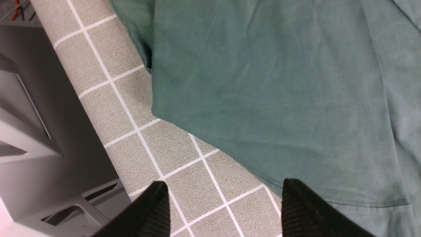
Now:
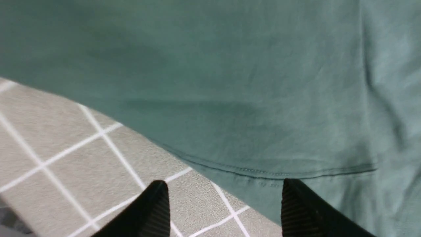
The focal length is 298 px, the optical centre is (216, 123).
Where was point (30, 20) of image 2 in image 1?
[177, 86]
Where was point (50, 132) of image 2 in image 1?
[171, 155]
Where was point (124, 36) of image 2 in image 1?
[225, 96]
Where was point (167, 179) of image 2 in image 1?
[240, 195]
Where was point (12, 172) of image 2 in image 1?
[142, 181]
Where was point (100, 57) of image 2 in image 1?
[210, 108]
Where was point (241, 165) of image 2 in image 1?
hidden
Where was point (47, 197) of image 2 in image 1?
hidden
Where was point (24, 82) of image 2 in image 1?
[167, 119]
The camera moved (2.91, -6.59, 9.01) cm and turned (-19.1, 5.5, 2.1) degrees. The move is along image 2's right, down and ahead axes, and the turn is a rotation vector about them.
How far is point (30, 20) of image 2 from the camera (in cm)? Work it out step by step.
Match in image 1: (177, 86)
Lens distortion: small
With the camera's turn undone = (177, 86) rotated by (19.1, -5.5, -2.1) degrees = (138, -23)
Disparity in x = 138 - 30 = 108 px
Pixels from centre = 138 - 216 = -78 px
Depth = (focal length * move right - pixels from centre * move ahead) / disparity = (298 * 2.91 - (-78) * 9.01) / 108 = (867.18 - (-702.78)) / 108 = 1569.96 / 108 = 14.5 cm
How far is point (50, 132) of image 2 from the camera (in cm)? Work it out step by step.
Match in image 1: (171, 155)
Lens distortion: small
With the camera's turn undone = (171, 155) rotated by (19.1, -5.5, -2.1) degrees = (139, 56)
Disparity in x = 139 - 50 = 89 px
Pixels from centre = 139 - 216 = -77 px
Depth = (focal length * move right - pixels from centre * move ahead) / disparity = (298 * 2.91 - (-77) * 9.01) / 89 = (867.18 - (-693.77)) / 89 = 1560.95 / 89 = 17.5 cm
